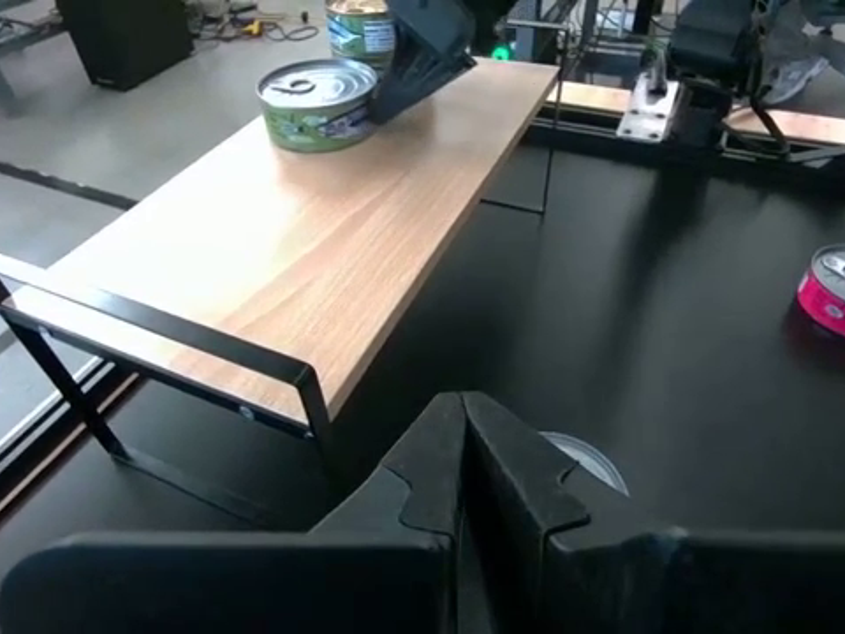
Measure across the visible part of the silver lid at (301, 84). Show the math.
Real size ≈ 8.6 cm
Edge pixels: (257, 89), (376, 76)
Size in pixels = √((376 - 257)² + (89 - 76)²) = 120 px
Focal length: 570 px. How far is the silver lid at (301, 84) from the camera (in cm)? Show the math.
Distance = focal length · real size / size in pixels = 570 · 8.6 / 120 = 40.9 cm
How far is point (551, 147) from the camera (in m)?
0.67
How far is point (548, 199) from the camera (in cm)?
59.4
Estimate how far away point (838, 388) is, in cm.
40.4
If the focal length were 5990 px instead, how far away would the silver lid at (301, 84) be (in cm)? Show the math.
Distance = focal length · real size / size in pixels = 5990 · 8.6 / 120 = 429.3 cm
